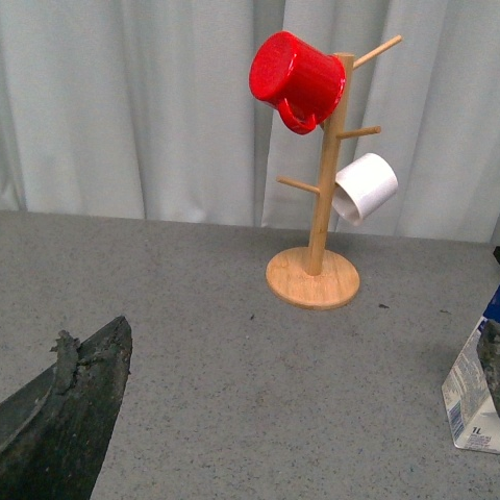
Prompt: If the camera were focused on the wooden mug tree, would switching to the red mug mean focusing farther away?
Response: No.

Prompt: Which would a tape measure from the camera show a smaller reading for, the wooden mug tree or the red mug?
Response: The red mug.

